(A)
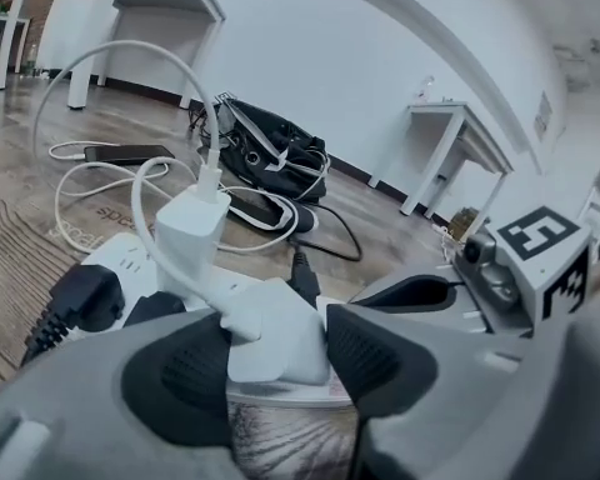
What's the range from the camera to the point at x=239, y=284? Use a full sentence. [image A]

Looking through the camera, the point at x=239, y=284 is about 0.145 meters away.

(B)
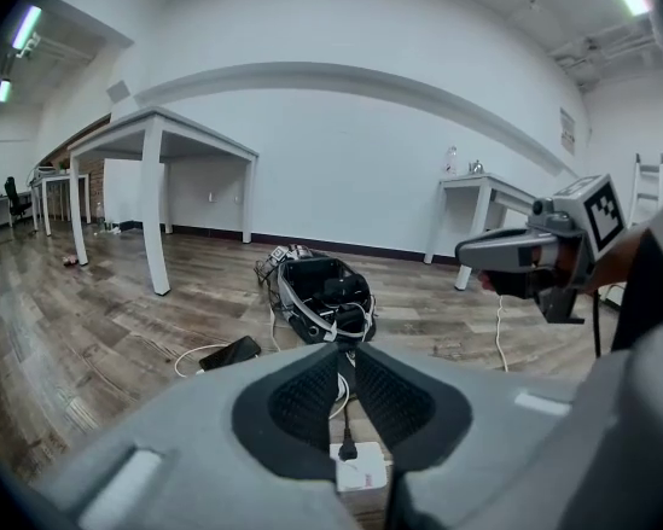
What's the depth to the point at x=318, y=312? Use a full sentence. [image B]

The point at x=318, y=312 lies at roughly 0.642 meters from the camera.

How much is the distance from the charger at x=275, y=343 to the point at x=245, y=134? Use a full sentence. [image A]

distance from the charger at x=275, y=343 to the point at x=245, y=134 is roughly 0.406 meters

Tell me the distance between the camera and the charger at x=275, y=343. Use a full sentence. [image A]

Measured from the camera, the charger at x=275, y=343 is 0.076 meters away.

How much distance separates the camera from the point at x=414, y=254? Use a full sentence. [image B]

The point at x=414, y=254 has a depth from the camera of 1.545 meters.

